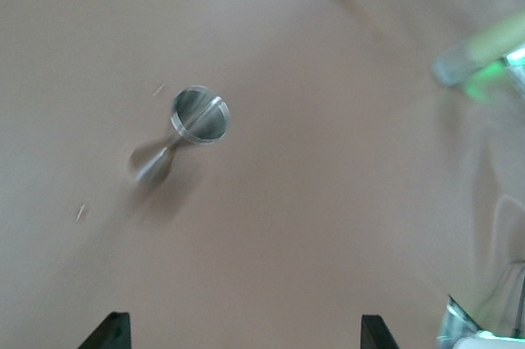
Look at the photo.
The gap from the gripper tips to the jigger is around 191mm.
